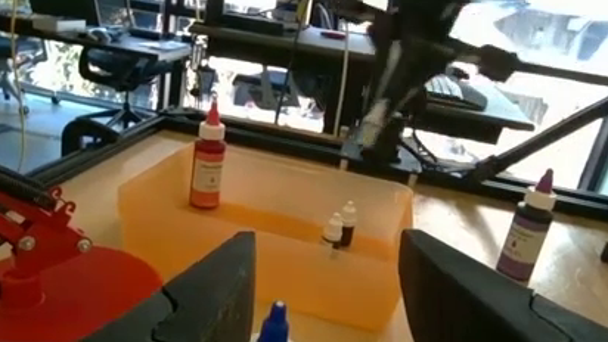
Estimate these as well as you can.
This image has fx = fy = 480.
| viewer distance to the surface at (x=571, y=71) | 340 centimeters |
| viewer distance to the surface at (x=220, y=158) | 52 centimeters |
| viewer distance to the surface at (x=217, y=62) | 123 centimeters |
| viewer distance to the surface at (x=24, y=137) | 281 centimeters |
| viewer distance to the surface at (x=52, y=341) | 27 centimeters |
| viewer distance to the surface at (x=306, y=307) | 39 centimeters |
